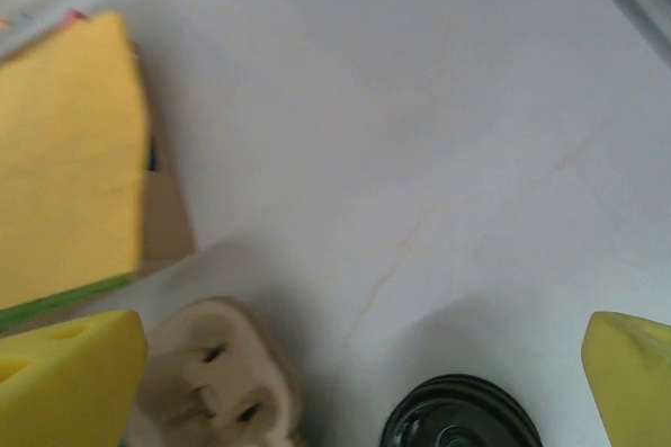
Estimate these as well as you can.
The axial distance from the jaws to the moulded cup carrier seen at (x=214, y=380) is fourteen centimetres.
In the left-right direction, the moulded cup carrier seen at (x=214, y=380) is displaced from the claw by ten centimetres left.
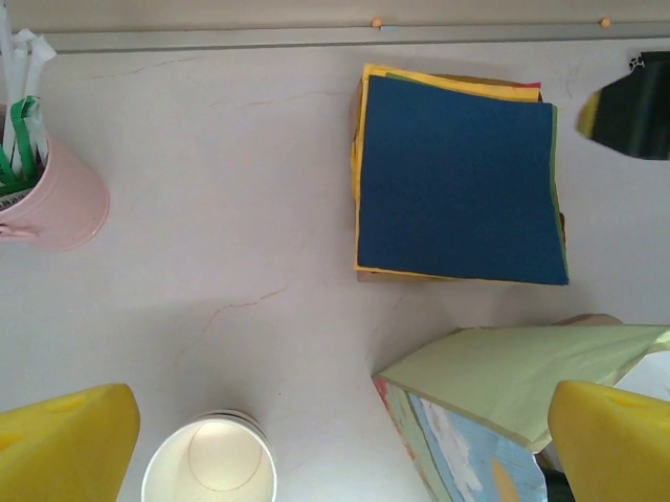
The axial distance from the jaws to the lidless cup seen at (x=210, y=464) is seventeen centimetres.
In the left-right direction, the lidless cup seen at (x=210, y=464) is displaced from the claw by eleven centimetres left.
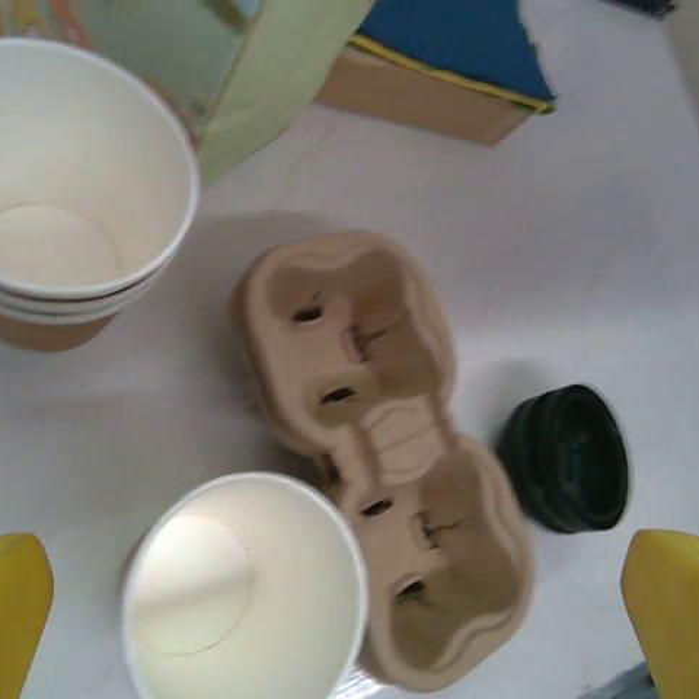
The axial distance from the jaws to the pulp cup carrier is fifteen centimetres.
In the left-right direction, the pulp cup carrier is displaced from the claw by two centimetres right.
